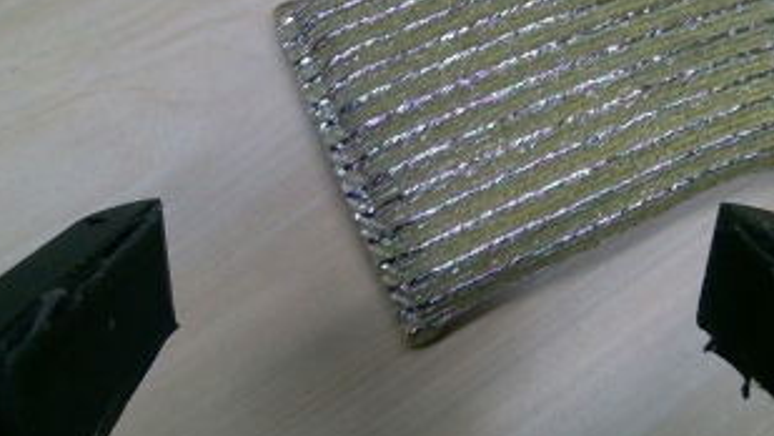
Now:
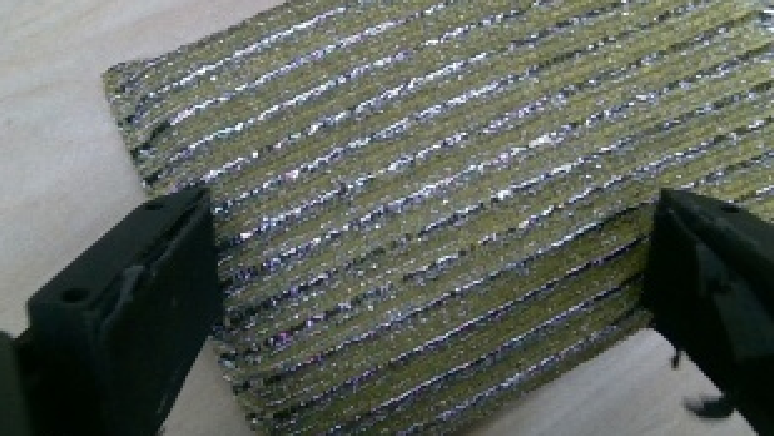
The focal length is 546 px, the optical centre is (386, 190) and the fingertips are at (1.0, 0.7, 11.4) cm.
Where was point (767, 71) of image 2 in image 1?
out of view
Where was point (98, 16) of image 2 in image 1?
out of view
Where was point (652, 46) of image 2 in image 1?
out of view
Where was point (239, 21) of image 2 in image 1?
out of view
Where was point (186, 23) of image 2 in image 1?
out of view
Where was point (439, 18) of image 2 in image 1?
out of view
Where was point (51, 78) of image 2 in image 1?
[239, 10]
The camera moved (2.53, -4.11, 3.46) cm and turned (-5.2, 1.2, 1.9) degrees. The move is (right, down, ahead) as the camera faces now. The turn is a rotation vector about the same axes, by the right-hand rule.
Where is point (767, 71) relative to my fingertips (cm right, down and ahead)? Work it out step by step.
Same point in image 1: out of view, so can't triangulate
Depth ~ 10.3 cm
Right of the camera = (x - centre x) * depth / focal length = (767 - 386) * 10.3 / 546 = 7.2 cm
Down from the camera = (y - centre y) * depth / focal length = (71 - 190) * 10.3 / 546 = -2.2 cm
From the fingertips = (right, down, depth) - fingertips = (7.2, -2.2, 10.3) - (1.0, 0.7, 11.4) = (6.2, -2.9, -1.1) cm
Would closing now pinch that exact spot? no
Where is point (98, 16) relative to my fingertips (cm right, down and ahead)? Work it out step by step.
Same point in image 1: out of view, so can't triangulate
Depth ~ 12.0 cm
Right of the camera = (x - centre x) * depth / focal length = (98 - 386) * 12.0 / 546 = -6.3 cm
Down from the camera = (y - centre y) * depth / focal length = (16 - 190) * 12.0 / 546 = -3.8 cm
From the fingertips = (right, down, depth) - fingertips = (-6.3, -3.8, 12.0) - (1.0, 0.7, 11.4) = (-7.3, -4.5, 0.6) cm
Would closing now pinch that exact spot? no
